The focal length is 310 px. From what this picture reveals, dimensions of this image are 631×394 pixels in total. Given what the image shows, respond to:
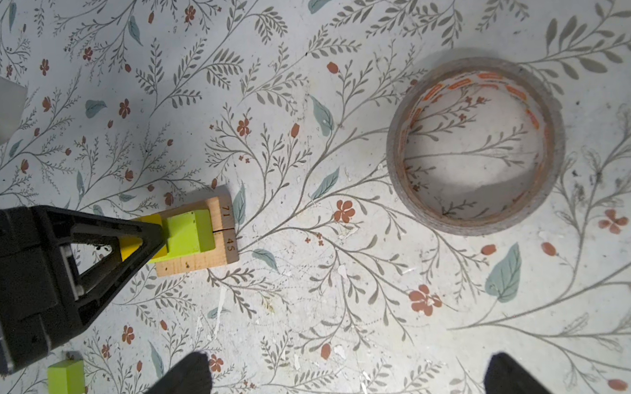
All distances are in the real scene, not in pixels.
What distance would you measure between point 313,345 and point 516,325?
5.29 inches

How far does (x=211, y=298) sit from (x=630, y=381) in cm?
27.8

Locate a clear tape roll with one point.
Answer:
(478, 222)

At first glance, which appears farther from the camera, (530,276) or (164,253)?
(164,253)

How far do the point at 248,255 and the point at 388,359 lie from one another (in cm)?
12.7

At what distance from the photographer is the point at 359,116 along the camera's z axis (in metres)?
0.213

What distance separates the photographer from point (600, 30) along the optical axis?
0.151 meters

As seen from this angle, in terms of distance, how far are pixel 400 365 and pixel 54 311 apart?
189mm

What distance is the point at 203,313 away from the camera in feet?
0.900

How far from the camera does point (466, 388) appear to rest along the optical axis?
18.1cm

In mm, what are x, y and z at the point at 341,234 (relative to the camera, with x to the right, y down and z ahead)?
(19, 25, 219)

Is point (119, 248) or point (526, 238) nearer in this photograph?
point (526, 238)

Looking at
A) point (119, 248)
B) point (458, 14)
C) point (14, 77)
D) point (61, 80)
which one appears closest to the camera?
point (458, 14)

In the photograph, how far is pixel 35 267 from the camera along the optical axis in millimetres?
158

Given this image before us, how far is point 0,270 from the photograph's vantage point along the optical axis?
0.147 metres

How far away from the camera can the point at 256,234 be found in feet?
0.824

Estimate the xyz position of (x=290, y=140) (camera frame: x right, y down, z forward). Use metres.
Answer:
(-0.018, -0.040, 0.238)

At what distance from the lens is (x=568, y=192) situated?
0.157 meters
